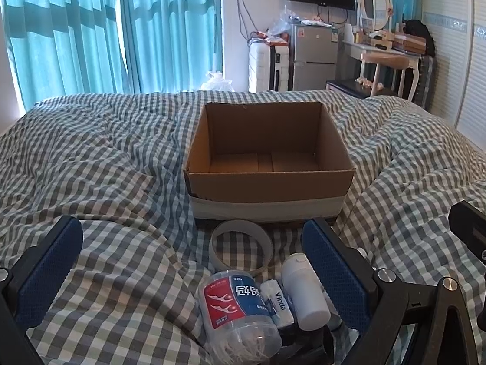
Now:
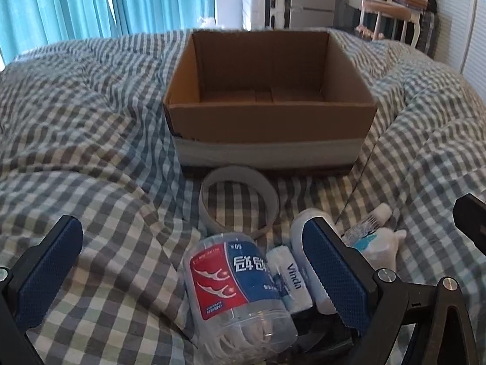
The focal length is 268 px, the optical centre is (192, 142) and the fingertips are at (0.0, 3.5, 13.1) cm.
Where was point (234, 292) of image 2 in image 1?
[235, 309]
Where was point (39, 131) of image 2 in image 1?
[77, 185]
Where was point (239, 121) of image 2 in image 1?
[242, 186]
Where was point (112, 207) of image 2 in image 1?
[145, 249]
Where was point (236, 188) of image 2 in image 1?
[239, 238]
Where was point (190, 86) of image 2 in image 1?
[203, 153]
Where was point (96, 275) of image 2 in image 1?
[135, 298]
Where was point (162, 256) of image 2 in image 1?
[183, 286]
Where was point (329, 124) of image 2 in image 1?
[314, 187]
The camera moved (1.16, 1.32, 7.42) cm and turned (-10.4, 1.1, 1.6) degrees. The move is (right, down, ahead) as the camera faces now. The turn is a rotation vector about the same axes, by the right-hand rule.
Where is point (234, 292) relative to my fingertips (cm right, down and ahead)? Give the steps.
Match in image 1: (235, 309)
Lens distortion: too large to triangulate
Depth ≈ 13.9 cm
Right of the camera ≈ 2.4 cm
Down from the camera ≈ 8.8 cm
From the fingertips = (right, down, depth) − fingertips = (2.4, 8.8, 13.9) − (0.0, 3.5, 13.1) = (2.4, 5.3, 0.8) cm
Between the fingers? no
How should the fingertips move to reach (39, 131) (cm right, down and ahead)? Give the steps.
Match in image 1: (77, 185)
Lens distortion: too large to triangulate
Depth ≈ 28.0 cm
Right of the camera ≈ -18.2 cm
Down from the camera ≈ -1.2 cm
From the fingertips = (right, down, depth) − fingertips = (-18.2, -1.2, 28.0) − (0.0, 3.5, 13.1) = (-18.2, -4.7, 14.9) cm
Between the fingers? no
